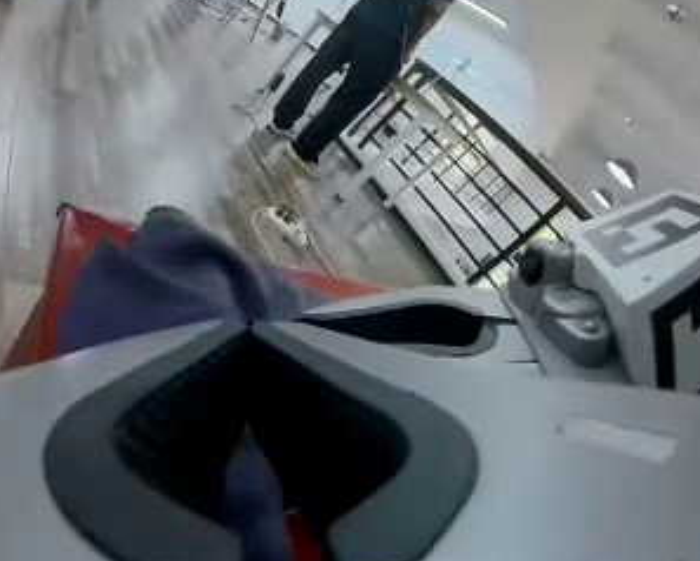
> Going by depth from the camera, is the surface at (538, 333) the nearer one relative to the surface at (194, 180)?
Yes
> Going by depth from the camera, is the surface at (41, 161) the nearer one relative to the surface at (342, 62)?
Yes
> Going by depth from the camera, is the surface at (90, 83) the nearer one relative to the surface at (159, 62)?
Yes
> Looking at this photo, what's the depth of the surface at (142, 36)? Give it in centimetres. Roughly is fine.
142
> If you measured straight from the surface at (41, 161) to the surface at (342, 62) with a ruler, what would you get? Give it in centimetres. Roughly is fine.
170
